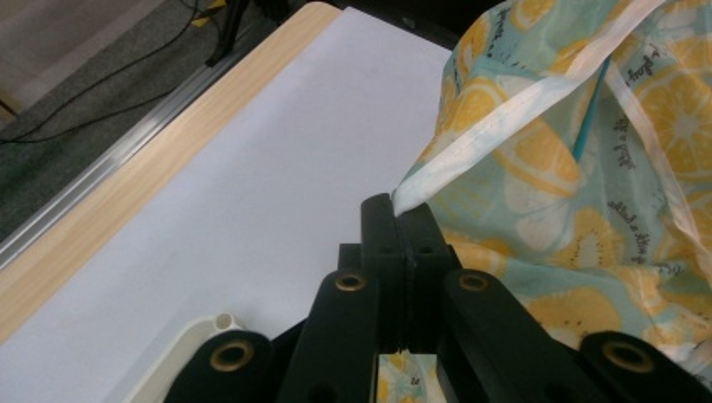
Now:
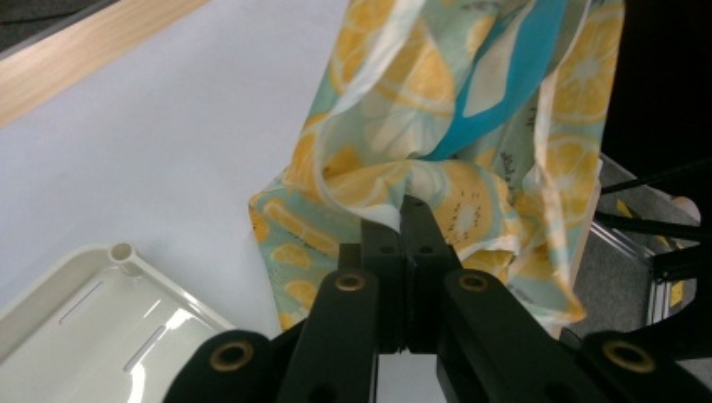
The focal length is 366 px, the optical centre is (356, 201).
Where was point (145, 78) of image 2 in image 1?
[229, 158]
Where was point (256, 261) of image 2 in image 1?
hidden
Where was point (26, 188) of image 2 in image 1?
[149, 269]
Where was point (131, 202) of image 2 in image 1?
[228, 271]
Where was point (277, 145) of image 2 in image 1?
[347, 201]
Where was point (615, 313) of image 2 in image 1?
out of view
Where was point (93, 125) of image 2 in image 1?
[192, 207]
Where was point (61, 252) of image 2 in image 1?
[178, 322]
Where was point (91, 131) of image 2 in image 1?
[192, 213]
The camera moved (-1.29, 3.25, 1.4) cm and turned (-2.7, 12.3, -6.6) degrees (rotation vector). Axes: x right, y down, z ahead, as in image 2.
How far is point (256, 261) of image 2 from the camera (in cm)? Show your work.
In image 1: hidden, so can't triangulate
Depth: about 30.9 cm
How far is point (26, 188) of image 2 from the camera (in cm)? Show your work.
In image 1: (149, 269)
Lens distortion: small
Without the rotation = (149, 269) rotated by (2.7, -12.3, 6.6) degrees = (24, 228)
Disparity in y = 228 - 188 = 40 px
Pixels from centre = 228 - 201 = 27 px
Depth = (focal length * move down - pixels from centre * move ahead) / disparity = (366 * 3.25 - 27 * 1.4) / 40 = (1189.5 - 37.8) / 40 = 1151.7 / 40 = 28.8 cm
